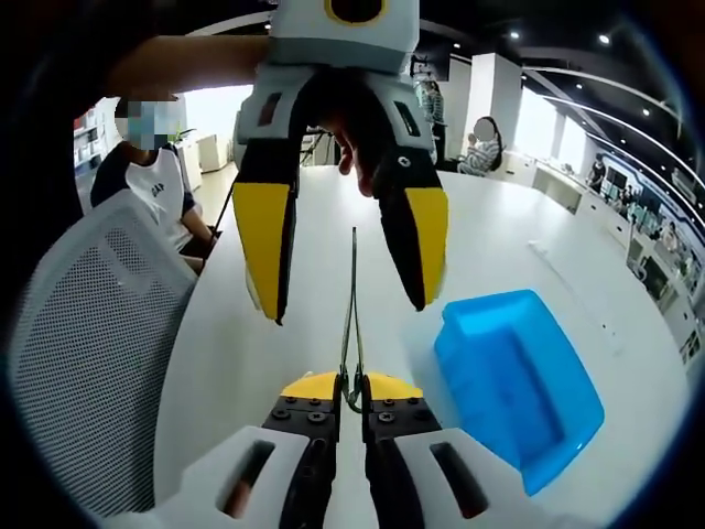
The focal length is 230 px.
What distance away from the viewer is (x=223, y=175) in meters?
3.060

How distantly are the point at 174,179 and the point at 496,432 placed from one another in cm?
91.8

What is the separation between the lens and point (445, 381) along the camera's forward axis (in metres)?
0.174

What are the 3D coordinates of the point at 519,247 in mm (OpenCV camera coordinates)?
(313, -42, 361)

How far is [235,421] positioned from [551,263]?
0.520 metres

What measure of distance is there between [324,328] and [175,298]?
0.616ft

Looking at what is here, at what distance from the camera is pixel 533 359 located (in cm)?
17.4

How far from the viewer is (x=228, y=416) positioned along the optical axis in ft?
0.449

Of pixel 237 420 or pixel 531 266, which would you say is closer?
pixel 237 420

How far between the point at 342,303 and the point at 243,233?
0.587 ft

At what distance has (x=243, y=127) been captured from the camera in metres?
0.076

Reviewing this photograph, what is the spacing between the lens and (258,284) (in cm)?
7.2

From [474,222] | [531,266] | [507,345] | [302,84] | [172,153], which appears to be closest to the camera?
[302,84]

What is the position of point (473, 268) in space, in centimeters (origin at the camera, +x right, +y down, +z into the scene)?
(16.9, -0.2, 30.1)

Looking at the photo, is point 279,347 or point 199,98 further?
point 199,98

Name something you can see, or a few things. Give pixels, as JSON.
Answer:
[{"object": "tweezers", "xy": [353, 299]}]

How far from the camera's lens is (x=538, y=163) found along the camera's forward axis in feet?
6.946

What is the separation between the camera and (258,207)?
0.072 m
